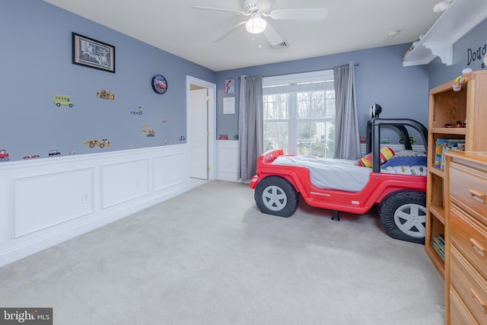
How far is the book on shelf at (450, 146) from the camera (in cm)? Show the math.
Endpoints: (435, 149), (464, 149)
True size ≈ 23.3 cm
Size in pixels = 464 - 435 = 29 px
Focal length ≈ 230 px
Depth = focal length · true size / size in pixels = 230 · 23.3 / 29 = 184.8 cm
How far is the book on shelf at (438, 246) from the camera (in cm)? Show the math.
Endpoints: (442, 235), (442, 260)
True size ≈ 20.7 cm
Size in pixels = 260 - 235 = 25 px
Depth = focal length · true size / size in pixels = 230 · 20.7 / 25 = 190.4 cm
